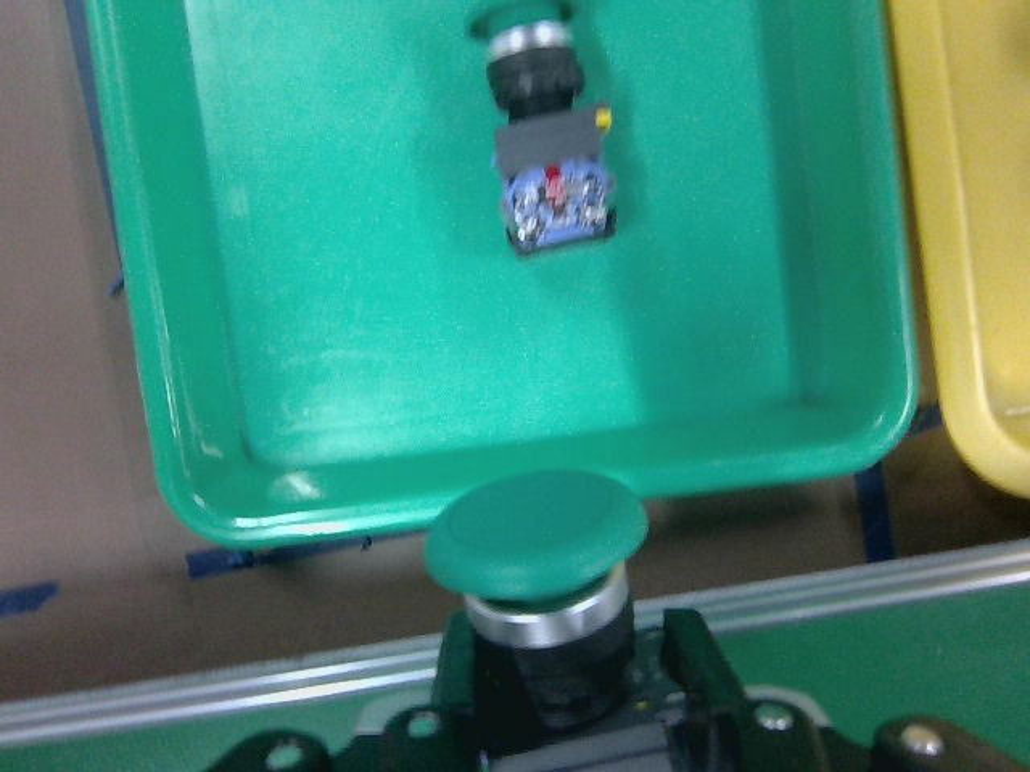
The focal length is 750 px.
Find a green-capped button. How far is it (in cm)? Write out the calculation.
Pixel: (531, 537)
Edges: (426, 561), (645, 513)
Size in pixels = sqrt((645 - 426)^2 + (561 - 513)^2) = 224 px
Real size: about 4.0 cm
Depth = focal length * real size / size in pixels = 750 * 4.0 / 224 = 13.4 cm
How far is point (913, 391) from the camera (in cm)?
23.8
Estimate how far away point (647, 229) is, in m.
0.263
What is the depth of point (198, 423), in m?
0.256
